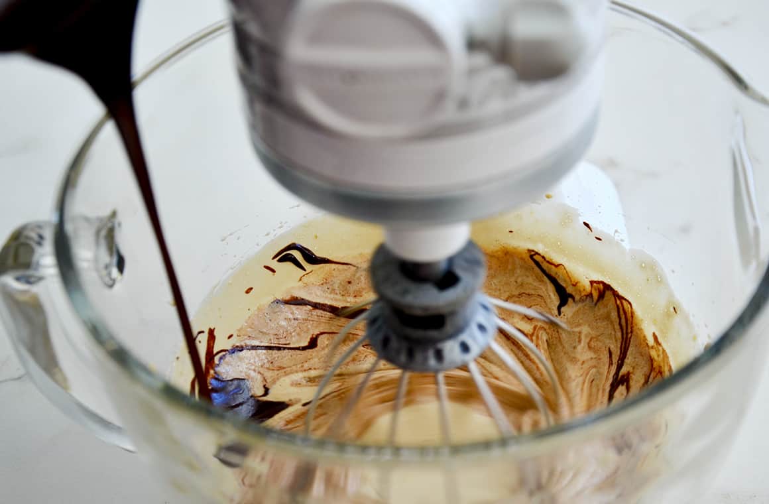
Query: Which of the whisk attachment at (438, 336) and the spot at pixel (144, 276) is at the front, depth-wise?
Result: The whisk attachment at (438, 336) is nearer the lens.
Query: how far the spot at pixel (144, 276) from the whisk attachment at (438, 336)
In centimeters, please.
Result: That's roughly 15.0cm.
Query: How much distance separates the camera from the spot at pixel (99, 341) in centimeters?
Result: It's roughly 50.3cm from the lens.
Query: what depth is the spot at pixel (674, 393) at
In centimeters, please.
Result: The spot at pixel (674, 393) sits about 47.3cm away.
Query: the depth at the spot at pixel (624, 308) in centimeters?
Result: It's roughly 66.4cm from the lens.
